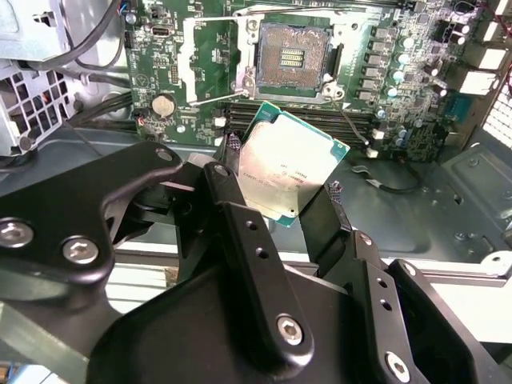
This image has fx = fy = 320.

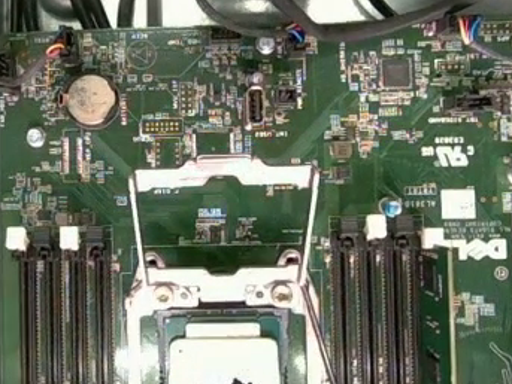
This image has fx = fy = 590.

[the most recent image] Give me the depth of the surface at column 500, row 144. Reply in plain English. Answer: The distance between the lens and the surface at column 500, row 144 is 248 millimeters.
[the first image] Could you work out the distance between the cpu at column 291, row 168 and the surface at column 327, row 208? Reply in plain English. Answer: The surface at column 327, row 208 lies at a distance from the cpu at column 291, row 168 of about 25 millimeters.
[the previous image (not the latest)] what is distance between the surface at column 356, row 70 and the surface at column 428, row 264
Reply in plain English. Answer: distance from the surface at column 356, row 70 to the surface at column 428, row 264 is roughly 171 millimeters
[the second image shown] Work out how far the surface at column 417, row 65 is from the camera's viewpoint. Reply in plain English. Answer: From where the picture was taken, the surface at column 417, row 65 is about 245 millimeters away.
